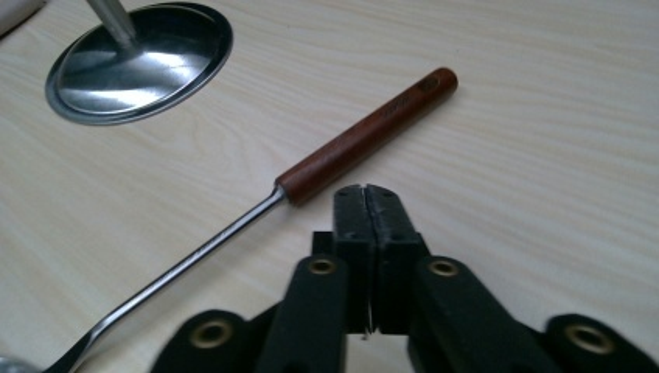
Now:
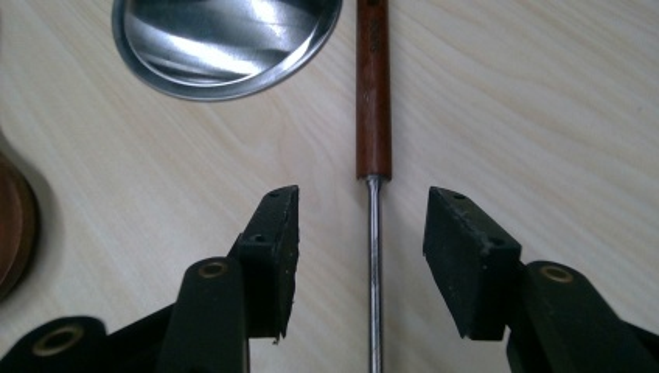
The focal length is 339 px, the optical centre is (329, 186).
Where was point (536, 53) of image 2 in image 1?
[379, 37]
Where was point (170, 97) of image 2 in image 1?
[97, 126]
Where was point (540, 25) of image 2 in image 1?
[377, 22]
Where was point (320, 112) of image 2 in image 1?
[225, 107]
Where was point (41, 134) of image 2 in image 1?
out of view
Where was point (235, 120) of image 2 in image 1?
[155, 128]
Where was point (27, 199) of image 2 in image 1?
out of view
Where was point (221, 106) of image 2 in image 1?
[142, 122]
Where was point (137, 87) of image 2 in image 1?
[68, 127]
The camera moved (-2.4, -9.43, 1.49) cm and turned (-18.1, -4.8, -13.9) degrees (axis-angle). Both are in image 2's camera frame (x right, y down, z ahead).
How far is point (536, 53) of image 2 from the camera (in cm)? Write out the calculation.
Same point in image 1: (379, 37)
Lens distortion: small
Without the rotation = (379, 37) rotated by (18.1, 4.8, 13.9) degrees = (481, -96)
Disparity in y = -96 − 53 = -149 px
Pixels from centre = -96 − 186 = -282 px
Depth = (focal length × move down − pixels from centre × move ahead) ÷ disparity = (339 × (-9.43) − (-282) × 1.49) ÷ (-149) = (-3196.77 − (-420.18)) ÷ (-149) = -2776.59 ÷ (-149) = 18.6 cm
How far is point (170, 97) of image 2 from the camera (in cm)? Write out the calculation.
Same point in image 1: (97, 126)
Lens distortion: small
Without the rotation = (97, 126) rotated by (18.1, 4.8, 13.9) degrees = (144, -46)
Disparity in y = -46 − 97 = -143 px
Pixels from centre = -46 − 186 = -232 px
Depth = (focal length × move down − pixels from centre × move ahead) ÷ disparity = (339 × (-9.43) − (-232) × 1.49) ÷ (-143) = (-3196.77 − (-345.68)) ÷ (-143) = -2851.09 ÷ (-143) = 19.9 cm
